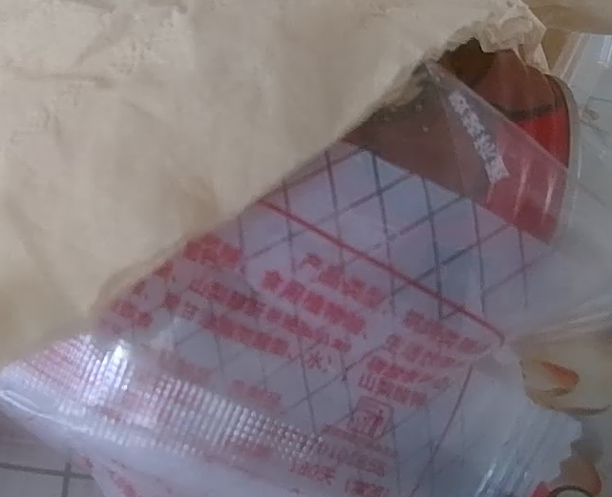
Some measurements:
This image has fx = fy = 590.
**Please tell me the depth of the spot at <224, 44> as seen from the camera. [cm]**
6.8 centimeters from the camera.

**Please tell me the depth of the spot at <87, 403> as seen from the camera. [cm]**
8.2 centimeters from the camera.

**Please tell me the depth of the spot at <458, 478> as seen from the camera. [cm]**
9.3 centimeters from the camera.

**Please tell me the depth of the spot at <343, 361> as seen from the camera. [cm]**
8.7 centimeters from the camera.

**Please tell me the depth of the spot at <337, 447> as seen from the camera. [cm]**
8.9 centimeters from the camera.

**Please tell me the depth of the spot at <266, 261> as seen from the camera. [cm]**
8.0 centimeters from the camera.

